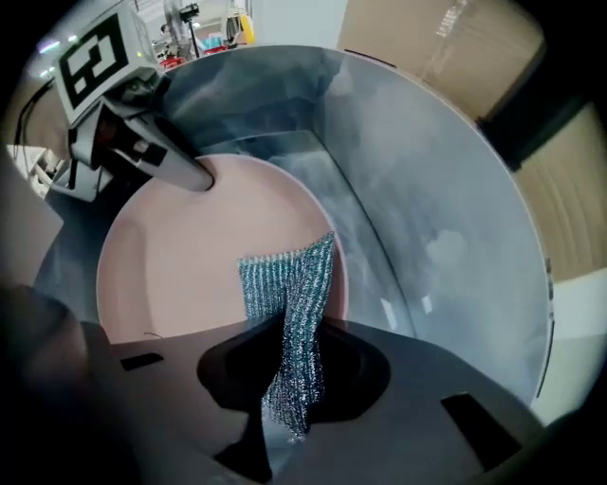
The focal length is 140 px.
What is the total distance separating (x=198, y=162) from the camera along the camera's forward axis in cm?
12.0

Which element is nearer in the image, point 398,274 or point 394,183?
point 394,183

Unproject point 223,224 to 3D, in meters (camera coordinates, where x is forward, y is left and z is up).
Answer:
(0.133, 0.080, 0.017)

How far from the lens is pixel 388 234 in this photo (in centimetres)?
12.8

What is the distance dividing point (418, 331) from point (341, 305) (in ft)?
0.33

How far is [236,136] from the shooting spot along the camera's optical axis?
176 mm

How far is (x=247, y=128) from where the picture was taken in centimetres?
17.0

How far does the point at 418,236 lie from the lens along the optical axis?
9.5 centimetres

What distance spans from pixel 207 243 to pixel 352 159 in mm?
177

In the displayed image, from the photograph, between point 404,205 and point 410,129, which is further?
point 404,205

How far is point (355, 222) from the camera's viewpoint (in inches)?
5.96

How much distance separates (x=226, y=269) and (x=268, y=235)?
0.05m

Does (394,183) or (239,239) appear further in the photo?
(239,239)

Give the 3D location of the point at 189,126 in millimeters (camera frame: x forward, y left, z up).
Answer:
(129, 150, 151)

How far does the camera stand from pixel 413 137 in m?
0.07

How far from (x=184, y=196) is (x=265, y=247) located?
11.2 cm

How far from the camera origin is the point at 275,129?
0.19 meters

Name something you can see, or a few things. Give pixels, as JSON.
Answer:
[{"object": "silver mesh scrubber", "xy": [289, 294]}]
